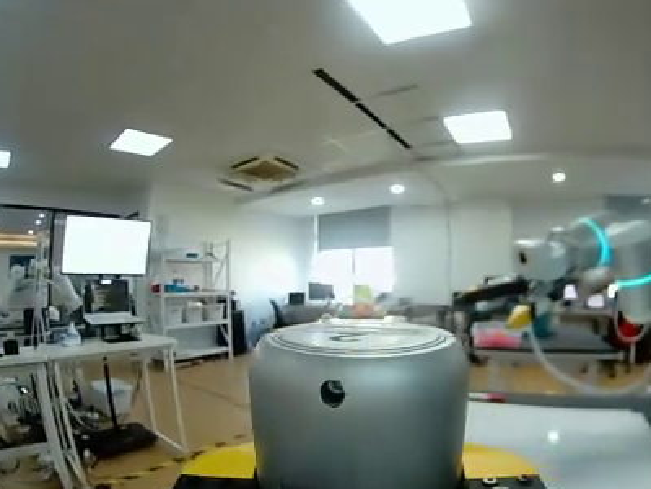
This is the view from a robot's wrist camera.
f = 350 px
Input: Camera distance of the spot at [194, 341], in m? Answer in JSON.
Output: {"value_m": 4.7}
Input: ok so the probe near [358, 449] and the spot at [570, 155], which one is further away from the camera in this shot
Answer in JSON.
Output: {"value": "spot at [570, 155]"}
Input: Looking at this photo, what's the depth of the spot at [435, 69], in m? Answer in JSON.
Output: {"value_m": 2.3}
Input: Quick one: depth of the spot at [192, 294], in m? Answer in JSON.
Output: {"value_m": 4.4}
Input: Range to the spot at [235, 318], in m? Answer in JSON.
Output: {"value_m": 5.2}
